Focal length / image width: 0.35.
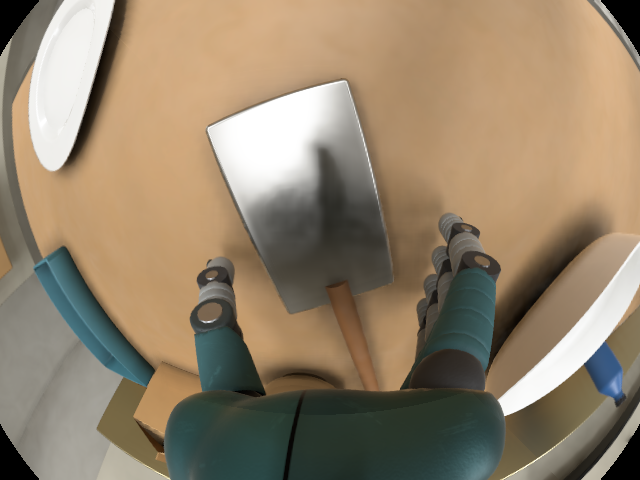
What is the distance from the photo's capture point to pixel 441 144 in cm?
12.2

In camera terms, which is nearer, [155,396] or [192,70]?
[192,70]

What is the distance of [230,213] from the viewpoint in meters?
0.15

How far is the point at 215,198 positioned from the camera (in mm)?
149

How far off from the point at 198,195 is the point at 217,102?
7.0 cm

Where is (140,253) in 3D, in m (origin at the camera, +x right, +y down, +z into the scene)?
(-0.189, 0.014, 0.180)

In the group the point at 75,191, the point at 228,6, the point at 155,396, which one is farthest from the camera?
the point at 155,396

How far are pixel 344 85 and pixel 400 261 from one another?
130mm

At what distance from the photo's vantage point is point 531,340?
125mm

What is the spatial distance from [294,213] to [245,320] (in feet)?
0.45

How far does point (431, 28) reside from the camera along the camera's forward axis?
84 millimetres

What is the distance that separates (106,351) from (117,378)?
1801mm

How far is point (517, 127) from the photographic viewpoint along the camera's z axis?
106 millimetres

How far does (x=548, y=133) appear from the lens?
0.328 feet

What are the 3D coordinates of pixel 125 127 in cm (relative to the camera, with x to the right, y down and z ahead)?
(-16.6, -9.6, 12.1)

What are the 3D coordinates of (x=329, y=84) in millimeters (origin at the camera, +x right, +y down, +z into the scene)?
(5, -87, 103)

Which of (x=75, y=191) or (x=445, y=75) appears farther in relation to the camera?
(x=75, y=191)

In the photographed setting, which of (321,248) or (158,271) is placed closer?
(321,248)

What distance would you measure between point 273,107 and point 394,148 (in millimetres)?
77

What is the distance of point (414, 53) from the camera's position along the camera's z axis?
95 millimetres

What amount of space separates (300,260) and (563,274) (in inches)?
10.22

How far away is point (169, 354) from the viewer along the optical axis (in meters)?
0.28

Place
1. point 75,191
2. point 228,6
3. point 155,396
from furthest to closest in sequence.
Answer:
point 155,396
point 75,191
point 228,6
